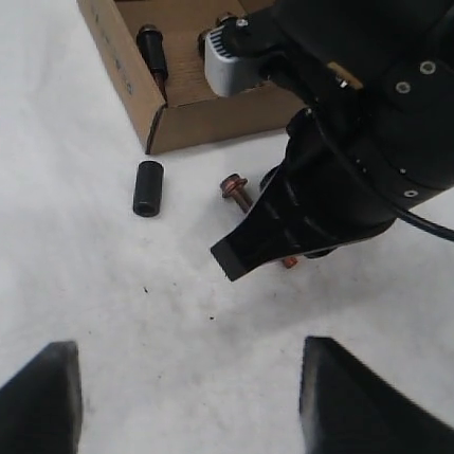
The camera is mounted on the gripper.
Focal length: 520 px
estimated depth of the loose black sleeve at column 148, row 189 ... 334 millimetres.
the loose black sleeve at column 148, row 189 width (real) ... 18 millimetres.
the loose black sleeve at column 148, row 189 length estimate ... 38 millimetres.
